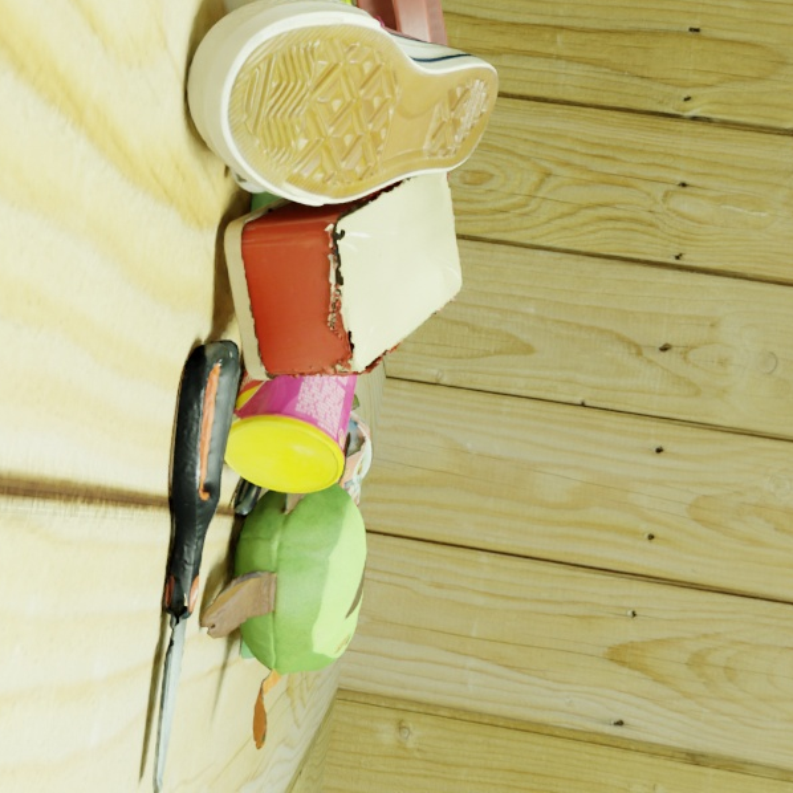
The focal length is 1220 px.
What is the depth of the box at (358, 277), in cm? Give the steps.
Opposite edges: (232, 302), (459, 260)
Real size across the view ≈ 12.4 cm
Apparent size = √((459 − 232)² + (302 − 260)²) = 231 px
Depth = focal length × real size ÷ apparent size = 1220 × 12.4 ÷ 231 = 65.5 cm
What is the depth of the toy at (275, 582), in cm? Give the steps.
Opposite edges: (356, 421), (257, 745)
Real size across the view ≈ 23.2 cm
Apparent size = √((356 − 257)² + (745 − 421)²) = 339 px
Depth = focal length × real size ÷ apparent size = 1220 × 23.2 ÷ 339 = 83.5 cm
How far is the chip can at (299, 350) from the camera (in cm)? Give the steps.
Opposite edges: (293, 203), (290, 497)
Real size across the view ≈ 18.4 cm
Apparent size = √((293 − 290)² + (497 − 203)²) = 294 px
Depth = focal length × real size ÷ apparent size = 1220 × 18.4 ÷ 294 = 76.4 cm
